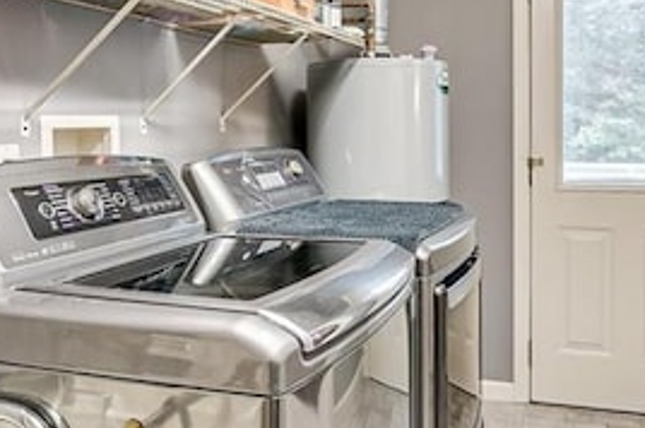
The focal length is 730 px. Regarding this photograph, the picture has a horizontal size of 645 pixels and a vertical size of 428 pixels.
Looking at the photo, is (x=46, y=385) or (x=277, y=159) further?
(x=277, y=159)

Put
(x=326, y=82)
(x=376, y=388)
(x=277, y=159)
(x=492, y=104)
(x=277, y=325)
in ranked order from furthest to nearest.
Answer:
1. (x=492, y=104)
2. (x=326, y=82)
3. (x=277, y=159)
4. (x=376, y=388)
5. (x=277, y=325)

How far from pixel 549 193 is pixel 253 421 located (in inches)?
97.6

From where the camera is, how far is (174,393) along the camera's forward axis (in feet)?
3.34

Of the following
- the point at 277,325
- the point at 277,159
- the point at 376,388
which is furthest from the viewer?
the point at 277,159

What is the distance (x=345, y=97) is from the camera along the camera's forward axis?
2.62m

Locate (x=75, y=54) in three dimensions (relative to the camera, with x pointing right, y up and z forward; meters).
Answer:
(-0.56, 0.37, 1.70)

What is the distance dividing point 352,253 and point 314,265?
0.10 m

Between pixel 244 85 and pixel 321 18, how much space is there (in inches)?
14.0

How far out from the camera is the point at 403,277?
1.37 metres

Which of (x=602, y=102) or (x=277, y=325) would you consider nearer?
(x=277, y=325)

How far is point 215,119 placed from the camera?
2312 millimetres

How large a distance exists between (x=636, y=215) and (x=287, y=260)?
7.06 ft

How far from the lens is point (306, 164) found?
2.42m

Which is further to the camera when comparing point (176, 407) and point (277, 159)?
point (277, 159)

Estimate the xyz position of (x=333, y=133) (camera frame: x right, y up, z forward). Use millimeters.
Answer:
(47, 301, 2655)

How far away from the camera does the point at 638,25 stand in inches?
117

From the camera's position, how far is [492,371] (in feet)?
11.1

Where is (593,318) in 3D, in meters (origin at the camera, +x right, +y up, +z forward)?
(1.18, -0.44, 3.18)

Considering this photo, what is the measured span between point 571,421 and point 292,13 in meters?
2.12

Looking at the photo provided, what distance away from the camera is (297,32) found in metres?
2.15

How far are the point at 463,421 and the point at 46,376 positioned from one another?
109 cm

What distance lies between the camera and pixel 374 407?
1.27 metres
